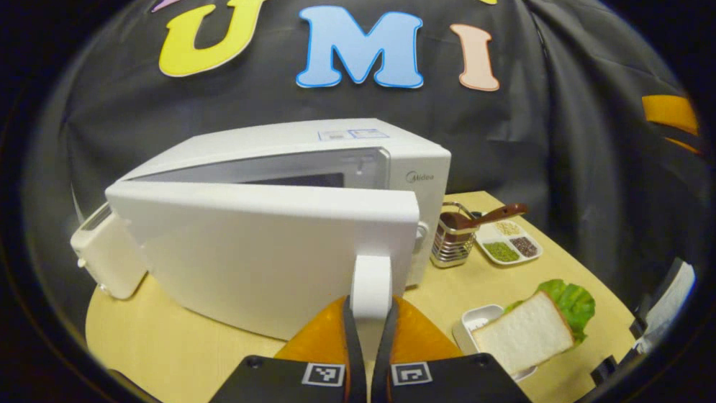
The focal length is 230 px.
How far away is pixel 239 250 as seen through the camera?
139 millimetres

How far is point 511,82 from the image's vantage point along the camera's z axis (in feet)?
1.885

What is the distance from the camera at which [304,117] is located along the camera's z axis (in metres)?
0.539

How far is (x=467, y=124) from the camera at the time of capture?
2.040ft

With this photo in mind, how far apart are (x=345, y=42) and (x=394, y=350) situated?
0.670 meters

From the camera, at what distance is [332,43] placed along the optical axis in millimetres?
462

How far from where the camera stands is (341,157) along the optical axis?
24.3cm

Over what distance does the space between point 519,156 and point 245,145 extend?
0.840 metres

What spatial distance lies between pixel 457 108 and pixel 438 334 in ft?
2.298

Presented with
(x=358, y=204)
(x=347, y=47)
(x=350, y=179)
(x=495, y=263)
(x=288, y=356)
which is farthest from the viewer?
(x=347, y=47)

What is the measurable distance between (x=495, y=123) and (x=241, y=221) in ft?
2.589

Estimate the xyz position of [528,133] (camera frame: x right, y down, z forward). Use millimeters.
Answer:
(623, -286, 640)

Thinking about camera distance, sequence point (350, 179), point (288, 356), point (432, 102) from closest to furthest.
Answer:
point (288, 356) → point (350, 179) → point (432, 102)

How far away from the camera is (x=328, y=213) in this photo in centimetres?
12.0

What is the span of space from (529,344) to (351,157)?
0.336 metres

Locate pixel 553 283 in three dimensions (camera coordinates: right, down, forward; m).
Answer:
(0.251, 0.121, 0.199)

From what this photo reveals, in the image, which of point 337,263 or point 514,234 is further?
point 514,234

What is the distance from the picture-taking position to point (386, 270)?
0.397 ft

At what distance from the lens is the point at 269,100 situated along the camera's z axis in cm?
49.1

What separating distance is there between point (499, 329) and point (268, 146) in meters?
0.394

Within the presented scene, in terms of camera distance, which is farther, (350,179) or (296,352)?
(350,179)

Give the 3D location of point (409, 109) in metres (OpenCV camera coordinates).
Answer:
(0.143, -0.293, 0.588)

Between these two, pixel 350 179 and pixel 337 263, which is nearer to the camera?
pixel 337 263
